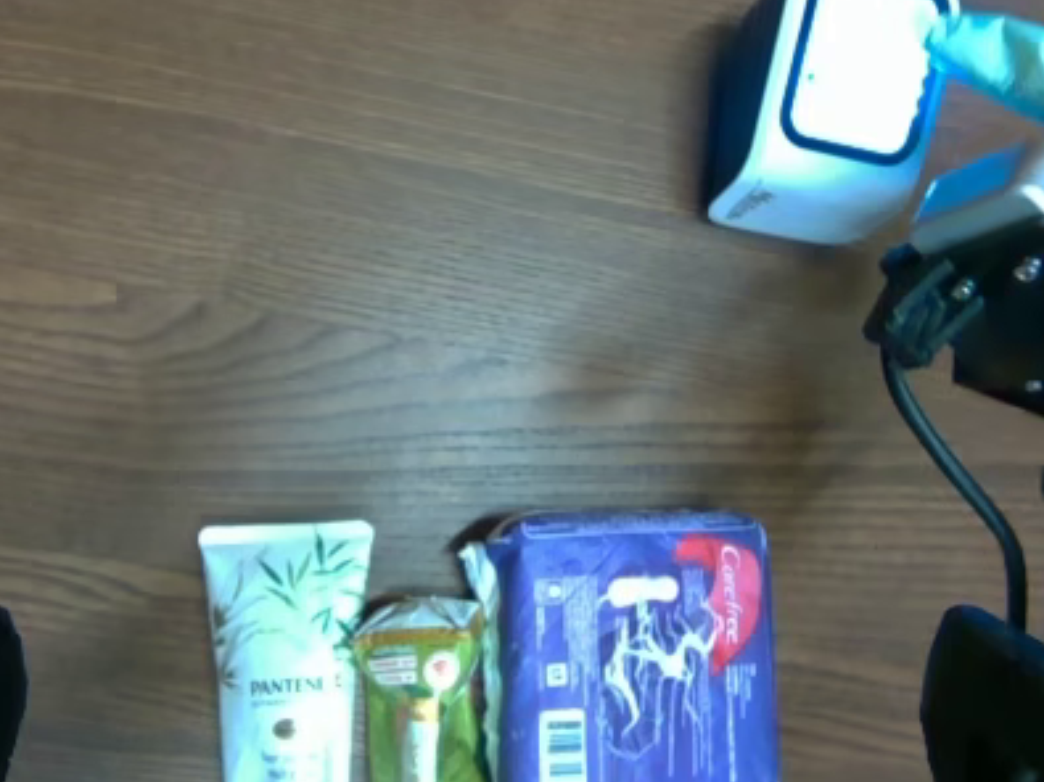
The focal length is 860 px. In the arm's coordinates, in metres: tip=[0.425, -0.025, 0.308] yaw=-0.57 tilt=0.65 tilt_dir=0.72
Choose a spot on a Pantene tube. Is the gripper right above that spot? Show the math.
Pantene tube: at (286, 569)
Spot straight below the gripper: (315, 529)
Error right in the image: about -0.012 m
Error up in the image: about -0.017 m
Image right, in the arm's axes = (cos(yaw), sin(yaw)) = (cos(-0.57), sin(-0.57)) = (0.842, -0.540)
Image up, in the arm's axes = (-sin(yaw), cos(yaw)) = (0.540, 0.842)
Move = error right * image right + error up * image up = -0.012 * (0.842, -0.540) + (-0.017) * (0.540, 0.842) = (-0.019, -0.008) m
Goal = tip + move = (0.425, -0.025) + (-0.019, -0.008) = (0.406, -0.033) m
Distance to move = sqrt((-0.019)^2 + (-0.008)^2) = 0.021 m
Lined up (within 0.02 m)? 0.021 >= 0.02, so no
